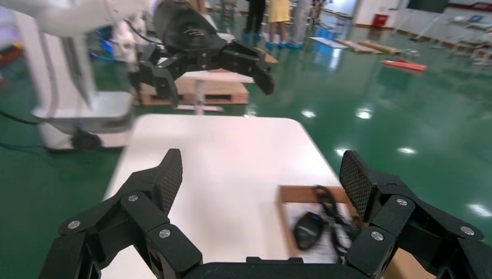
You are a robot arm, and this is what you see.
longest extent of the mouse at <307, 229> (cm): 8.1
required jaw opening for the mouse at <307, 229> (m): 0.055
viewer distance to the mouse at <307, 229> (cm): 49.6
